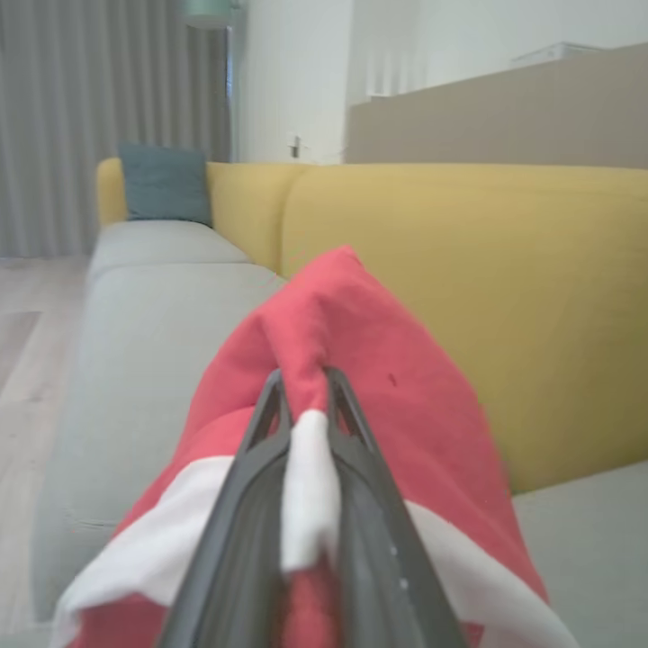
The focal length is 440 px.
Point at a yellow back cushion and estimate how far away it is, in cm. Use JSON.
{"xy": [562, 268], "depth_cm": 53.4}
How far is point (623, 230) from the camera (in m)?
0.49
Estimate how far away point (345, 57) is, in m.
1.61
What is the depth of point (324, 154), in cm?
183.7
